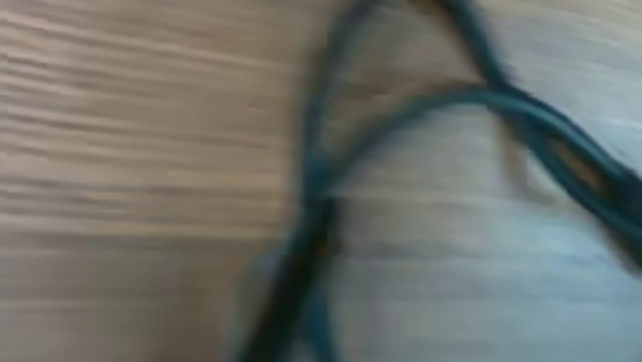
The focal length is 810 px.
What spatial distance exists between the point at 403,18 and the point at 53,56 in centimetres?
7.4

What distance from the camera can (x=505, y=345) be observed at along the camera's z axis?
220 mm

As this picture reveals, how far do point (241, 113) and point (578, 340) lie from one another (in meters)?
0.12

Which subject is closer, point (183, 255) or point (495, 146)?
point (183, 255)

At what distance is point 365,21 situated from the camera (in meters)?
0.19

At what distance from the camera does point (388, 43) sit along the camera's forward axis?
19.2 cm

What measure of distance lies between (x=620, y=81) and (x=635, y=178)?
0.03 m

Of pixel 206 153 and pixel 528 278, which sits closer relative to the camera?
pixel 206 153

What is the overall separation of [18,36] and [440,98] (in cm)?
9.1

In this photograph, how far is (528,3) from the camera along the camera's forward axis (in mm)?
202

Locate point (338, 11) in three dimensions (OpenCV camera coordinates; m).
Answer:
(0.005, -0.038, 0.187)

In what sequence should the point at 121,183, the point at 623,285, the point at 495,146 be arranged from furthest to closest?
1. the point at 623,285
2. the point at 495,146
3. the point at 121,183

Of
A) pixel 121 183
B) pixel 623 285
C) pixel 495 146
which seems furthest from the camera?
pixel 623 285

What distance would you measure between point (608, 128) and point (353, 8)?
0.268 ft

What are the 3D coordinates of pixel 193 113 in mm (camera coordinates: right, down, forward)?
(-26, -14, 181)

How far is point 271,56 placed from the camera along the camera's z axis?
18.4 cm

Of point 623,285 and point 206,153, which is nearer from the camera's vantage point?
point 206,153

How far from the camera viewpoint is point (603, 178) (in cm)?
22.0

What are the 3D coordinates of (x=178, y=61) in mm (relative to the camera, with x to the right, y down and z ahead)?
(-28, -24, 178)

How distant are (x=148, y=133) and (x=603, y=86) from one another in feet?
0.39

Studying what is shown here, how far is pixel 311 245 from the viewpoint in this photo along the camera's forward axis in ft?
0.64

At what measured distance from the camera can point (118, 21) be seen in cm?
17.3

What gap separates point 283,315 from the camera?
0.20 metres
